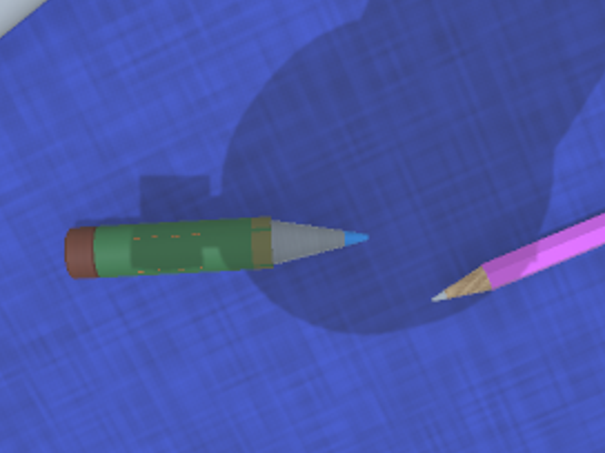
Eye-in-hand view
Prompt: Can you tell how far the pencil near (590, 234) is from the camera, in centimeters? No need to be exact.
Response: ~29cm.

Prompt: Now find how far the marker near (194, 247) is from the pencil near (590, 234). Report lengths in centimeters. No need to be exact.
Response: ~13cm.

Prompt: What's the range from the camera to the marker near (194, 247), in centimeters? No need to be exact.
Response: ~28cm.

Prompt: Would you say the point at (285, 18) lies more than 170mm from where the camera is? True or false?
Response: True.

